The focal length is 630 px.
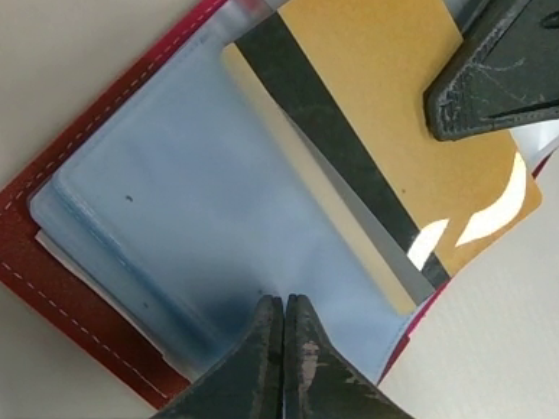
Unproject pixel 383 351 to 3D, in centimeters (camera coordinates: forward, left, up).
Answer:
(16.3, -2.8, -3.8)

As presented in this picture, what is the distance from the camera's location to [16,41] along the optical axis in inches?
5.36

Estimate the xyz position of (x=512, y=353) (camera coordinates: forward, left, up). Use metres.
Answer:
(0.196, -0.075, -0.046)

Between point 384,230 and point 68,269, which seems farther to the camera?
point 384,230

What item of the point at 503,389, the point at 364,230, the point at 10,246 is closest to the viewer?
the point at 10,246

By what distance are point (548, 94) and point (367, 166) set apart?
4.8 centimetres

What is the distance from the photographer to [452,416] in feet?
0.605

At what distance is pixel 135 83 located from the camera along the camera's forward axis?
0.146 meters

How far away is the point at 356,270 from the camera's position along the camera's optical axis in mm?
159

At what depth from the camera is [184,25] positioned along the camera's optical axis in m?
0.152

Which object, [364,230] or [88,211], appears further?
[364,230]

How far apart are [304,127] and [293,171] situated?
11 mm

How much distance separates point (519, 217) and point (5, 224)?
12.9 cm

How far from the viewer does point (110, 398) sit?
0.463 ft

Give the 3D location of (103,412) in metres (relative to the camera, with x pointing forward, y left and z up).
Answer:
(0.140, 0.040, -0.046)

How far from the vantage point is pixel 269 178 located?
0.495ft

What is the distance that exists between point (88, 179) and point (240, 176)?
3.4cm

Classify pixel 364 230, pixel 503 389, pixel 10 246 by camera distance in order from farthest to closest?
pixel 503 389, pixel 364 230, pixel 10 246

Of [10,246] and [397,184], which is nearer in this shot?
[10,246]

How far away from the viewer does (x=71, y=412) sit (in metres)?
0.137

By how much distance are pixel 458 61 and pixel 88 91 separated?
0.088m

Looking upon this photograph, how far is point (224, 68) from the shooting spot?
5.81 inches

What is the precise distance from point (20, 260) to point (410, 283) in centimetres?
9.6
